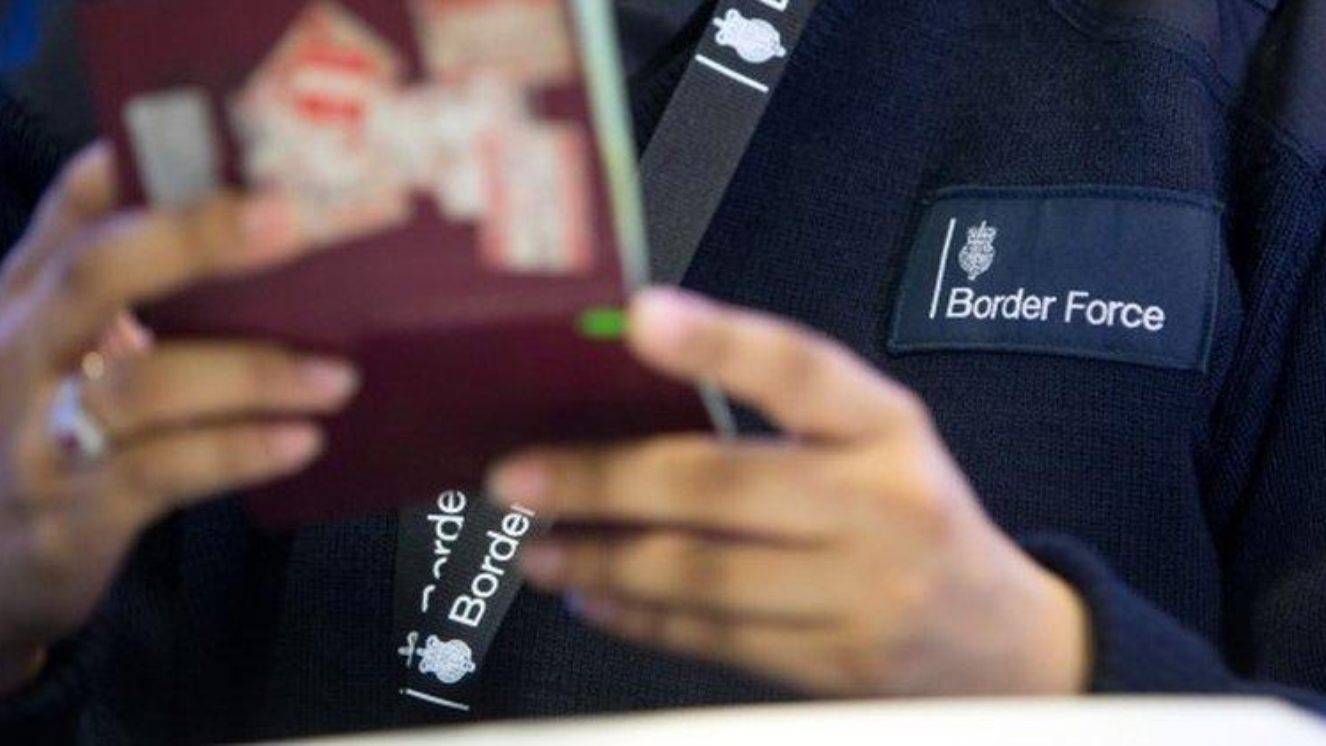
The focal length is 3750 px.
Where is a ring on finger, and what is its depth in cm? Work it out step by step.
Position in the image: (78, 417)
Opposite edges: (78, 461), (87, 355)
Span in pixels = √((87 − 78)² + (461 − 355)²) = 106 px
Real span ≈ 2.1 cm
Distance from the camera = focal length × real span ÷ span in pixels = 3750 × 2.1 ÷ 106 = 74.3 cm
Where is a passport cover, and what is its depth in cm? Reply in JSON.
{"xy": [406, 201], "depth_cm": 67.4}
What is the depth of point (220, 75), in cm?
67.2
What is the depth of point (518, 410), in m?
0.72
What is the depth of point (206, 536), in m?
0.92
